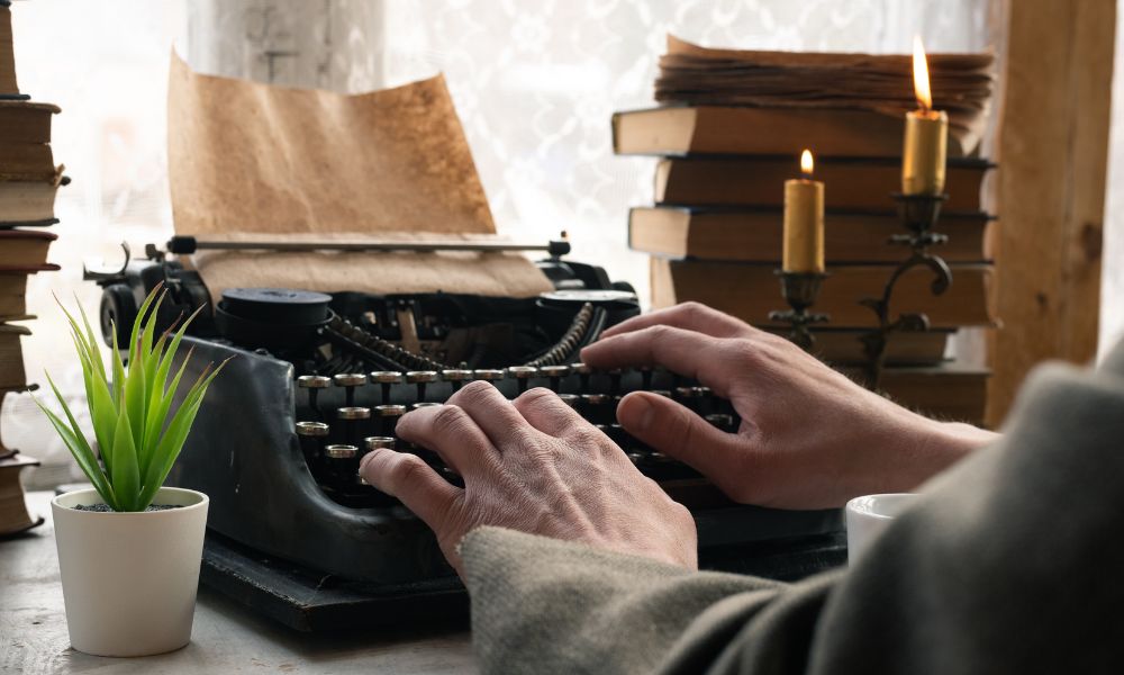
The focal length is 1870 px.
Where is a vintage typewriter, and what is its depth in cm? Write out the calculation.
Position in the image: (357, 406)
Opposite edges: (110, 339), (835, 513)
Apparent size = √((835 − 110)² + (513 − 339)²) = 746 px
Actual size ≈ 37.4 cm
Distance from the camera = focal length × actual size ÷ apparent size = 1870 × 37.4 ÷ 746 = 93.8 cm
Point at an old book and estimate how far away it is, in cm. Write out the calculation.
Position in the image: (764, 133)
Opposite edges: (613, 129), (973, 140)
Apparent size = √((973 − 613)² + (140 − 129)²) = 360 px
Actual size ≈ 25.3 cm
Distance from the camera = focal length × actual size ÷ apparent size = 1870 × 25.3 ÷ 360 = 131.4 cm
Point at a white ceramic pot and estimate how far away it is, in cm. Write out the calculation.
Position in the image: (129, 573)
Opposite edges: (114, 654), (163, 487)
Apparent size = √((163 − 114)² + (654 − 487)²) = 174 px
Actual size ≈ 7.6 cm
Distance from the camera = focal length × actual size ÷ apparent size = 1870 × 7.6 ÷ 174 = 81.7 cm
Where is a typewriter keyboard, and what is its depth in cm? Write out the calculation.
Position in the image: (392, 394)
Opposite edges: (298, 421), (736, 417)
Apparent size = √((736 − 298)² + (421 − 417)²) = 438 px
Actual size ≈ 22.1 cm
Distance from the camera = focal length × actual size ÷ apparent size = 1870 × 22.1 ÷ 438 = 94.4 cm
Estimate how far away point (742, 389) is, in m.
0.944
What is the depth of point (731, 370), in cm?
95.4
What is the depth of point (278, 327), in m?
0.994
